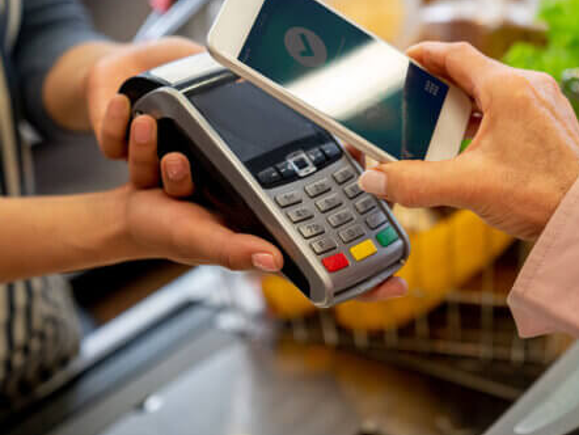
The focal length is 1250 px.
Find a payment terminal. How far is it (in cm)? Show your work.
Position in the image: (273, 177)
Endpoints: (152, 70), (388, 277)
Span in the image = √((388 - 152)² + (277 - 70)²) = 314 px
Actual span ≈ 16.0 cm
Depth = focal length × actual span / span in the image = 1250 × 16.0 / 314 = 63.7 cm
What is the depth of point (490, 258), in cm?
77.5
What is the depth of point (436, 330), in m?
0.79
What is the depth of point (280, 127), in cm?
65.8
